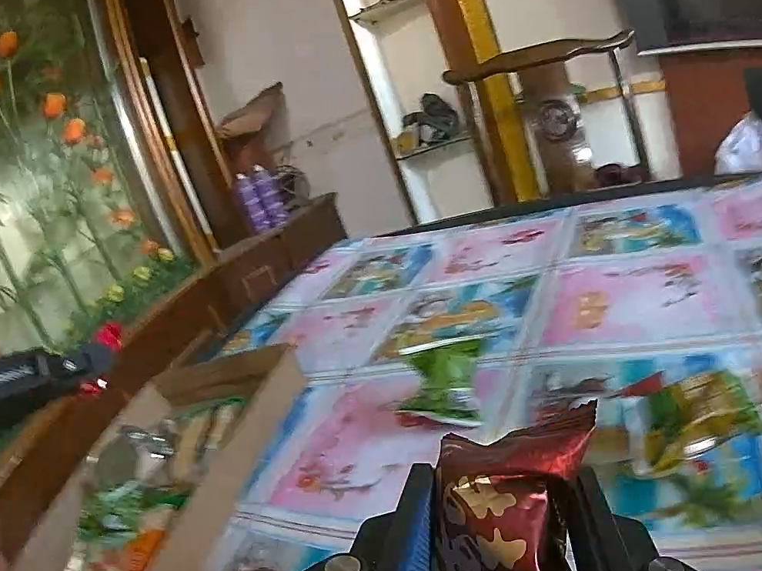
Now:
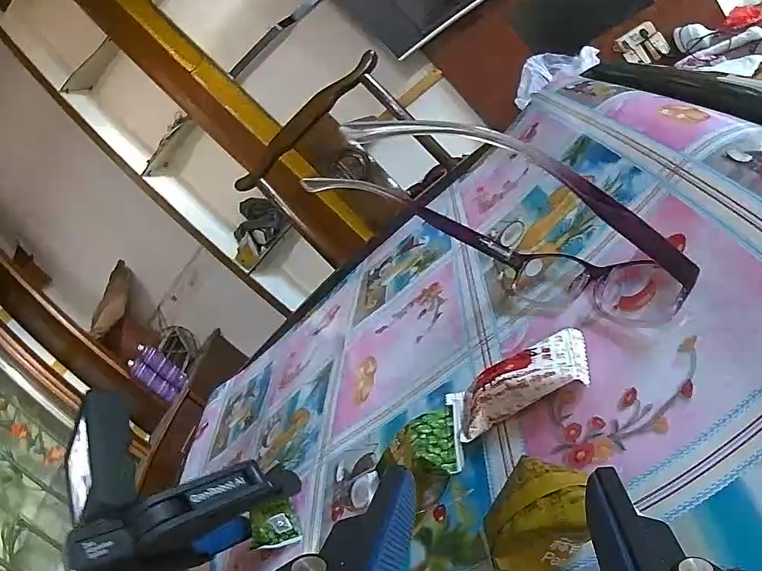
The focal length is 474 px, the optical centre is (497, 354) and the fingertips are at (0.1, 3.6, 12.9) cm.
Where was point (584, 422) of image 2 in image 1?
out of view
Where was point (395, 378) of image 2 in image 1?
[634, 325]
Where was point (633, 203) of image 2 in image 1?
out of view
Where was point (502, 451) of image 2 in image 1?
out of view
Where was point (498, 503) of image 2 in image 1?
out of view
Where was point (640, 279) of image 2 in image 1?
out of view
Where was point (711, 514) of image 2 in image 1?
out of view
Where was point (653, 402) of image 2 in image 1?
out of view
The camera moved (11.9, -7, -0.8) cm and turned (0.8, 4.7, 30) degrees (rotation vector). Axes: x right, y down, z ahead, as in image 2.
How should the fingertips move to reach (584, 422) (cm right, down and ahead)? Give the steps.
Match in image 1: out of view, so can't triangulate
Estimated depth ≈ 19.2 cm
Right of the camera = (x - centre x) * depth / focal length = (584 - 497) * 19.2 / 474 = 3.5 cm
Down from the camera = (y - centre y) * depth / focal length = (422 - 354) * 19.2 / 474 = 2.8 cm
Offset = (right, down, depth) - fingertips = (3.5, 2.8, 19.2) - (0.1, 3.6, 12.9) = (3.4, -0.8, 6.3) cm
Between the fingers? no
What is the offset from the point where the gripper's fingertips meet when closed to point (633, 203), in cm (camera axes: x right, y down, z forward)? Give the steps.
Match in image 1: out of view, so can't triangulate
Estimated depth ≈ 24.9 cm
Right of the camera ≈ 7.6 cm
Down from the camera ≈ -8.5 cm
Offset = (right, down, depth) - fingertips = (7.6, -8.5, 24.9) - (0.1, 3.6, 12.9) = (7.5, -12.1, 12.0) cm
Between the fingers? no
